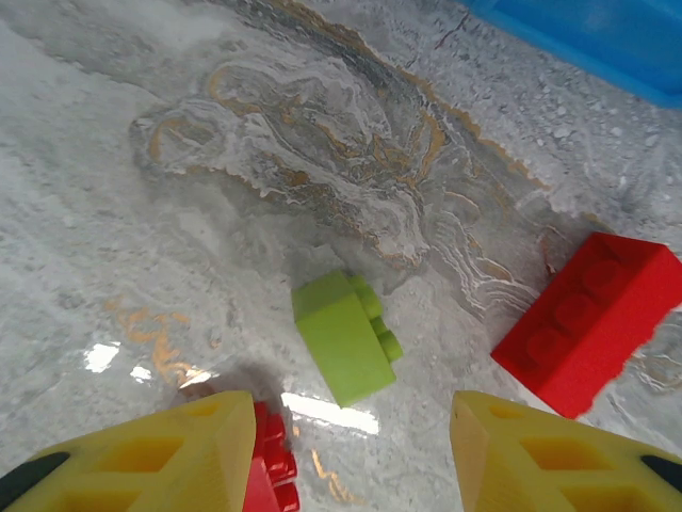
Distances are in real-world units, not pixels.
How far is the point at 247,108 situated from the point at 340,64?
33 mm

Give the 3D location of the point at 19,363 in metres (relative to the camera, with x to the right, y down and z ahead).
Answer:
(-0.108, 0.035, 0.136)

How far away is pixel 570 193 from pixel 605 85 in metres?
0.04

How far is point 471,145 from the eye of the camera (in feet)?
0.48

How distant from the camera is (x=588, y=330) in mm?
134

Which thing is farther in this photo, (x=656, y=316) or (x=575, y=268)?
(x=575, y=268)

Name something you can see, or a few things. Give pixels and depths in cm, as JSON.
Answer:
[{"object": "small red brick", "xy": [269, 459], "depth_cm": 12.7}, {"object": "small lime brick", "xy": [346, 336], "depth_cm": 11.9}, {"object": "long red brick", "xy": [586, 320], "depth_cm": 13.7}]

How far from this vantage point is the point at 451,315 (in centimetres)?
15.8

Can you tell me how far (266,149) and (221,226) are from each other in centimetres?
2.9

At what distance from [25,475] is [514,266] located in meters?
0.15

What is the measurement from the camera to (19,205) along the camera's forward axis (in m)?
0.13

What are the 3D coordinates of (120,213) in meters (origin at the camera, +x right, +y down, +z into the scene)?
(-0.072, -0.014, 0.133)

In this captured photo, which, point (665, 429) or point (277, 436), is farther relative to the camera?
point (665, 429)

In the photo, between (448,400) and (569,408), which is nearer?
(569,408)

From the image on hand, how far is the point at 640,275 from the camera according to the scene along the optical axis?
13.2cm

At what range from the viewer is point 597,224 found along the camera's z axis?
16.1cm

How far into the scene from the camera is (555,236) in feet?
0.52

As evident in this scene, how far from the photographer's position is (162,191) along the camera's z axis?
0.13 metres
